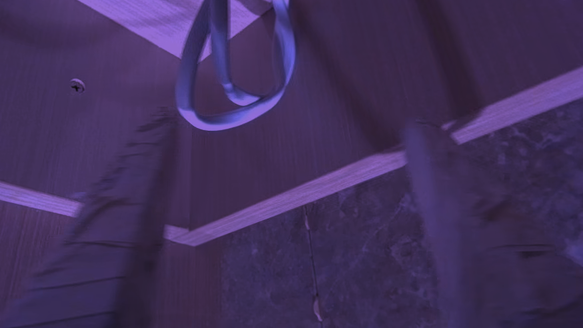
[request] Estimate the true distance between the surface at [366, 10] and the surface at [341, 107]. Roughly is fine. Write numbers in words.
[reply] Four centimetres.
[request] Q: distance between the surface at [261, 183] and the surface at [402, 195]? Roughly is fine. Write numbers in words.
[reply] Twelve centimetres.
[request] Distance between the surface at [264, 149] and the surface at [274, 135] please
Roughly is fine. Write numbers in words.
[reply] One centimetre.
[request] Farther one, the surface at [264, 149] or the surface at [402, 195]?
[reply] The surface at [402, 195].
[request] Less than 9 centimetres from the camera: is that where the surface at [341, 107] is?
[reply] No.
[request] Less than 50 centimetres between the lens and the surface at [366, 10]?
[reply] Yes.
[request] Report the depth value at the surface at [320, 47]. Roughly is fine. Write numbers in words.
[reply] Twenty centimetres.
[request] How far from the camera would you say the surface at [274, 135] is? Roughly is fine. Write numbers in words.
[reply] Twenty-one centimetres.
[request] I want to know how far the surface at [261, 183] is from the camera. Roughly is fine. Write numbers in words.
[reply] Twenty-one centimetres.
